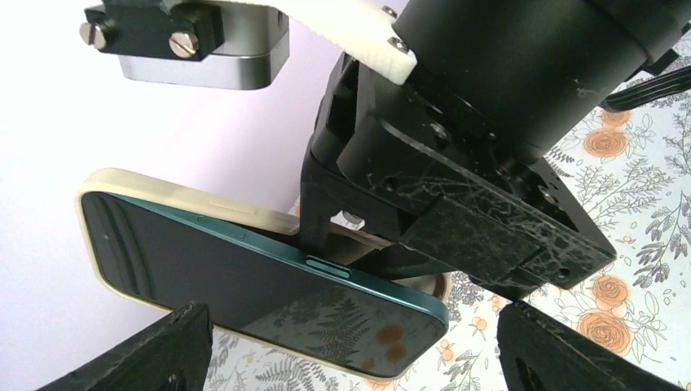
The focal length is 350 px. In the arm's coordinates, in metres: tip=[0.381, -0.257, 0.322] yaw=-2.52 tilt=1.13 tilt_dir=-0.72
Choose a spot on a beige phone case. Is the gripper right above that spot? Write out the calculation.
Beige phone case: at (351, 243)
Going straight down, the gripper lands at: (424, 364)
Offset right in the picture ≈ -0.010 m
Offset up in the picture ≈ 0.036 m
Picture right, in the arm's axes = (cos(yaw), sin(yaw)) = (cos(-2.52), sin(-2.52)) = (-0.813, -0.582)
Picture up, in the arm's axes = (-sin(yaw), cos(yaw)) = (0.582, -0.813)
Move = offset right · picture right + offset up · picture up = -0.010 · (-0.813, -0.582) + 0.036 · (0.582, -0.813) = (0.029, -0.023) m
Target = tip + move = (0.381, -0.257) + (0.029, -0.023) = (0.410, -0.280) m
Length of the move = √(0.029² + (-0.023)²) = 0.037 m
Lined up (within 0.02 m)? 0.037 ≥ 0.02, so no
